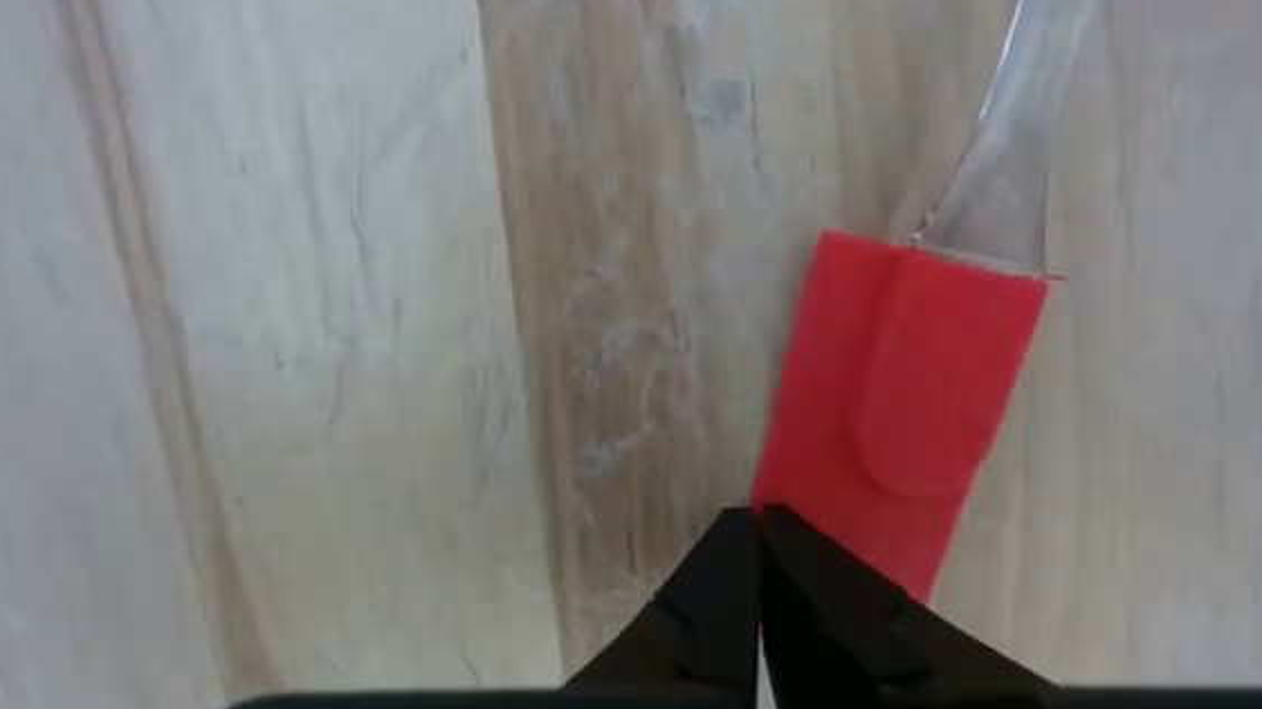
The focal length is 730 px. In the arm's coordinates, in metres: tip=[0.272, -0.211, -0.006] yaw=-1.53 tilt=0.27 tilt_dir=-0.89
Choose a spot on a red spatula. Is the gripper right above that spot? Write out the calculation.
Red spatula: pixel (899, 420)
Spot straight below the gripper: (745, 529)
Error right in the image ≈ 0.019 m
Error up in the image ≈ 0.018 m
Image right, in the arm's axes = (cos(yaw), sin(yaw)) = (cos(-1.53), sin(-1.53)) = (0.041, -0.999)
Image up, in the arm's axes = (-sin(yaw), cos(yaw)) = (0.999, 0.041)
Move = error right × image right + error up × image up = 0.019 × (0.041, -0.999) + 0.018 × (0.999, 0.041) = (0.019, -0.018) m
Target = tip + move = (0.272, -0.211) + (0.019, -0.018) = (0.291, -0.229) m
Distance to move = √(0.019² + (-0.018)²) = 0.026 m
Lined up (within 0.02 m)? 0.026 ≥ 0.02, so no
